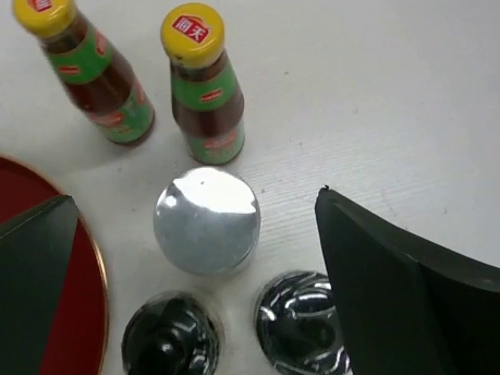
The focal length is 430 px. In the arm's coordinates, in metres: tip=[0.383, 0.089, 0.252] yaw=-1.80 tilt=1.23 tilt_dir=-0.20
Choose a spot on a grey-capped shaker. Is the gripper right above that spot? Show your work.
Grey-capped shaker: at (208, 209)
Going straight down, the gripper lands at: (216, 237)
Error right in the picture ≈ -0.003 m
Error up in the picture ≈ 0.015 m
Picture right, in the arm's axes = (cos(yaw), sin(yaw)) = (cos(-1.80), sin(-1.80)) = (-0.227, -0.974)
Picture up, in the arm's axes = (-sin(yaw), cos(yaw)) = (0.974, -0.227)
Move = error right × picture right + error up × picture up = -0.003 × (-0.227, -0.974) + 0.015 × (0.974, -0.227) = (0.015, 0.000) m
Target = tip + move = (0.383, 0.089) + (0.015, 0.000) = (0.398, 0.089) m
Distance to move = √(0.015² + 0.000²) = 0.015 m
Lined up (within 0.02 m)? 0.015 < 0.02, so yes
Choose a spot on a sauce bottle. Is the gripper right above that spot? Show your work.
Sauce bottle: at (99, 79)
Going straight down, the gripper lands at: (216, 237)
Error right in the picture ≈ -0.078 m
Error up in the picture ≈ 0.110 m
Picture right, in the arm's axes = (cos(yaw), sin(yaw)) = (cos(-1.80), sin(-1.80)) = (-0.227, -0.974)
Picture up, in the arm's axes = (-sin(yaw), cos(yaw)) = (0.974, -0.227)
Move = error right × picture right + error up × picture up = -0.078 × (-0.227, -0.974) + 0.110 × (0.974, -0.227) = (0.125, 0.051) m
Target = tip + move = (0.383, 0.089) + (0.125, 0.051) = (0.508, 0.140) m
Distance to move = √(0.125² + 0.051²) = 0.135 m
Lined up (within 0.02 m)? 0.135 ≥ 0.02, so no
